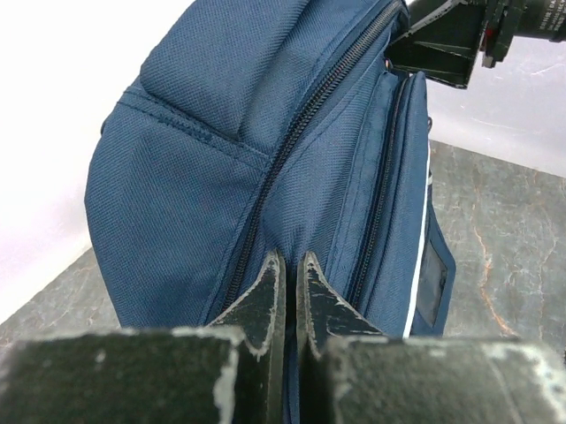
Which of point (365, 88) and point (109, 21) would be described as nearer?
point (365, 88)

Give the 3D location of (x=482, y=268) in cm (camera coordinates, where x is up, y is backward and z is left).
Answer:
(-8.3, -55.3, -29.7)

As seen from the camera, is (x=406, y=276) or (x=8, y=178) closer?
(x=406, y=276)

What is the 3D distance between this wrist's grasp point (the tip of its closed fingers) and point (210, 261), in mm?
33

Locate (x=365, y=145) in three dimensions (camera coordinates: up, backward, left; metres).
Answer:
(0.031, -0.177, -0.039)

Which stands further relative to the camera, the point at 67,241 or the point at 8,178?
the point at 67,241

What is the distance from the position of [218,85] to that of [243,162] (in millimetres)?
30

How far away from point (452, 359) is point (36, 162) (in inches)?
26.66

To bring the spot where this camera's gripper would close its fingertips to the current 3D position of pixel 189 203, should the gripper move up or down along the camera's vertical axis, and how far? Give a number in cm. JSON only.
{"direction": "up", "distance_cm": 2.2}

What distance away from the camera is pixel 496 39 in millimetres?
284

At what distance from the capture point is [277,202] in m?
0.14

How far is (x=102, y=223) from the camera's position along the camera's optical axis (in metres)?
0.15

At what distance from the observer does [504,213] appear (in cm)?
61.5

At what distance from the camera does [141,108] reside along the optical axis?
14.6cm

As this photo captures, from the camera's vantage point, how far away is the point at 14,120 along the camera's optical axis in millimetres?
540

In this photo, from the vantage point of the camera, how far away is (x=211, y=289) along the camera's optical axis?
0.500 ft

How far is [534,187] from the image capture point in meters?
0.64

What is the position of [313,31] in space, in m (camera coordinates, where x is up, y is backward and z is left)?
(0.076, -0.159, -0.013)

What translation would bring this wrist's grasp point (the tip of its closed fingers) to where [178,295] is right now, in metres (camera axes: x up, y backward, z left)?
(-0.014, -0.005, 0.046)

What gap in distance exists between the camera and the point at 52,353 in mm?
34

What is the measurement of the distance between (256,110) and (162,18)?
2.063ft

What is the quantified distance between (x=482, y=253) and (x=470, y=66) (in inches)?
14.47

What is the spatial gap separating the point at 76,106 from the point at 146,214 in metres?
0.55

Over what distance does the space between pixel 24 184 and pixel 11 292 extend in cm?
17.7

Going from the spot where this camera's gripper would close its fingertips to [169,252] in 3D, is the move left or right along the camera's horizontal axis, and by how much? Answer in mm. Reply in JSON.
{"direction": "left", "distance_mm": 49}

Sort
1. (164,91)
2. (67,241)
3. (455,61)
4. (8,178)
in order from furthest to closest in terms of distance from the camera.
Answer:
(67,241) > (8,178) > (455,61) > (164,91)

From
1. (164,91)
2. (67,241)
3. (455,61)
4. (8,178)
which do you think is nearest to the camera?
(164,91)
